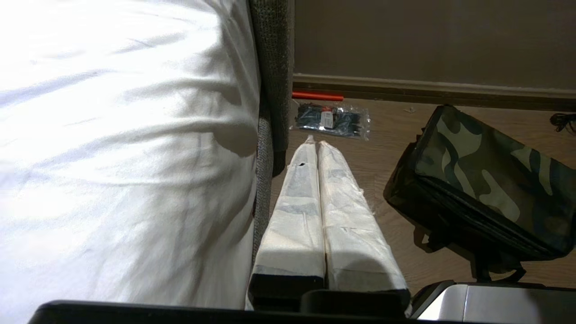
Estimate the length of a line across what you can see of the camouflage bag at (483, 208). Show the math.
True size ~ 25.4 cm
Endpoints: (463, 247), (518, 142)
Size in the image = sqrt((518 - 463)**2 + (247 - 142)**2) = 119 px
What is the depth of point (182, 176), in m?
0.18
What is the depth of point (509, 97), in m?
0.81
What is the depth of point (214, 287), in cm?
21.8
